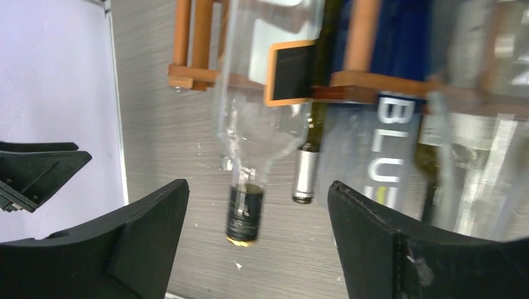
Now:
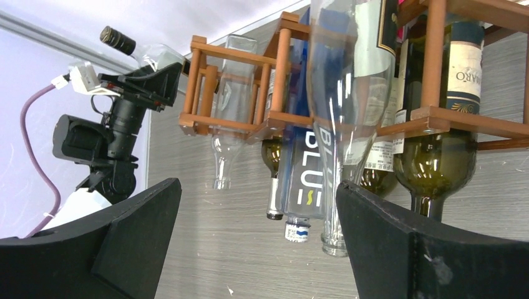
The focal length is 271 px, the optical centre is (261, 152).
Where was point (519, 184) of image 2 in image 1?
out of view
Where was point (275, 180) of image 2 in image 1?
[308, 154]
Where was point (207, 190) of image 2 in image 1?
[201, 152]
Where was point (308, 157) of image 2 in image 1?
[384, 138]
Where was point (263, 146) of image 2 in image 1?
hidden
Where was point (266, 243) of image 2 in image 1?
[280, 217]
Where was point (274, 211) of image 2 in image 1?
[304, 194]
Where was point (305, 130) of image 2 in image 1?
[380, 95]
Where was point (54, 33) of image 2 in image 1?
out of view
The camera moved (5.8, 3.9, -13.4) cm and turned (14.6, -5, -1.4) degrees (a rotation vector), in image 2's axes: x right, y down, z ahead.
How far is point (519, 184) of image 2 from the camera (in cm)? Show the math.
In image 1: out of view, so can't triangulate
Depth by eye: about 35.1 cm
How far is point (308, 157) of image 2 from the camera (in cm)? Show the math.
In image 1: (384, 138)
Lens distortion: small
Without the rotation = (384, 138) rotated by (-14.6, 5, 1.4) degrees = (416, 212)
Disparity in x = 416 - 308 = 108 px
Pixels from centre = 416 - 261 = 155 px
Depth = (focal length * move right - pixels from centre * move ahead) / disparity = (271 * 5.8 - 155 * (-13.4)) / 108 = (1571.8 - (-2077)) / 108 = 3648.8 / 108 = 33.8 cm
